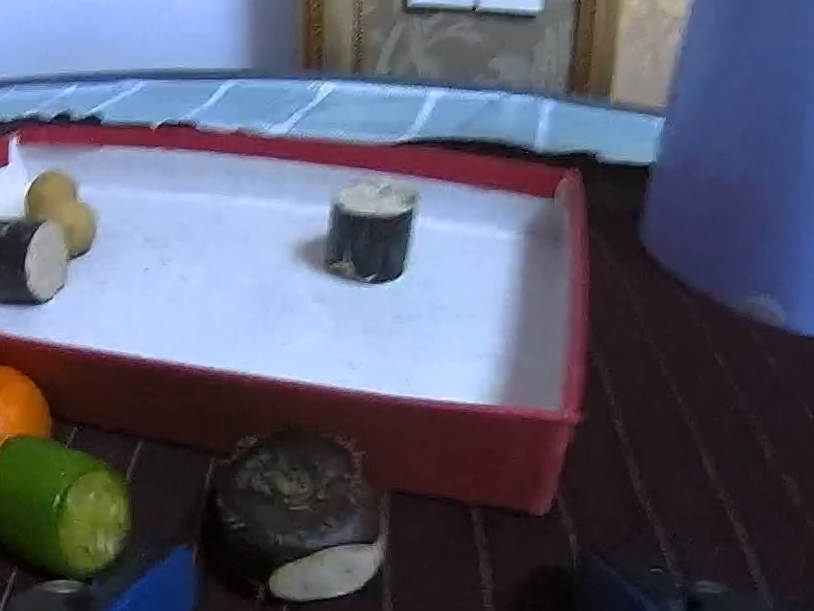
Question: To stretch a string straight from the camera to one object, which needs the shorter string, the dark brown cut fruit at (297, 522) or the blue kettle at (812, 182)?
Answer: The dark brown cut fruit

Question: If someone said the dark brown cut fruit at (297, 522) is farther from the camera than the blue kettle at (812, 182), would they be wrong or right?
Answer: Wrong

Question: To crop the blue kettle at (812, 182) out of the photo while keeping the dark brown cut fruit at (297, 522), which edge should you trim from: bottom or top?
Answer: Top

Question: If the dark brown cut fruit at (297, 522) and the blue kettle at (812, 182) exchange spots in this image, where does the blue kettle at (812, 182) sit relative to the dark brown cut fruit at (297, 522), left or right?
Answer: Left

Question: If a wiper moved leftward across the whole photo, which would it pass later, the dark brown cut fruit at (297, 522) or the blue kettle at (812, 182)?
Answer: The dark brown cut fruit

